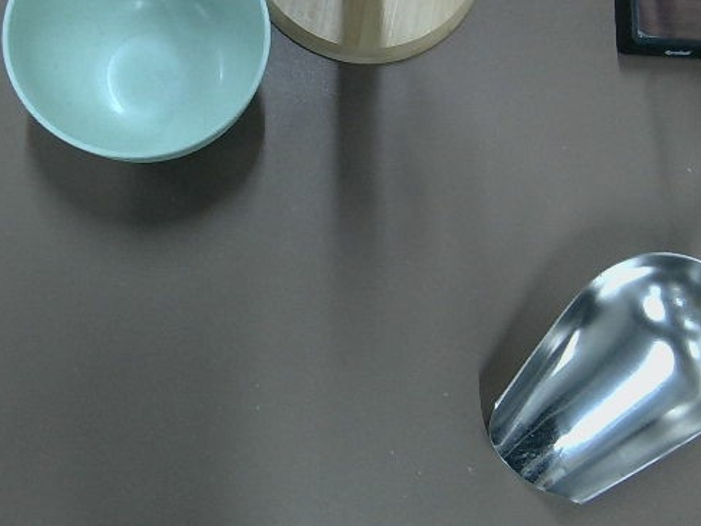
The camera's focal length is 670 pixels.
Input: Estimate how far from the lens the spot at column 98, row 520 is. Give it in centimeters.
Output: 35.0 centimeters
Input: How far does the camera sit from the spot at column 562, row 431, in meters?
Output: 0.368 meters
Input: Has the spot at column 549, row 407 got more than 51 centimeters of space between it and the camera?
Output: No
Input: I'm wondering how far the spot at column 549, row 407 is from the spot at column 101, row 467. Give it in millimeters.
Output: 242 millimeters
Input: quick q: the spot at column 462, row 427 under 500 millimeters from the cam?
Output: Yes
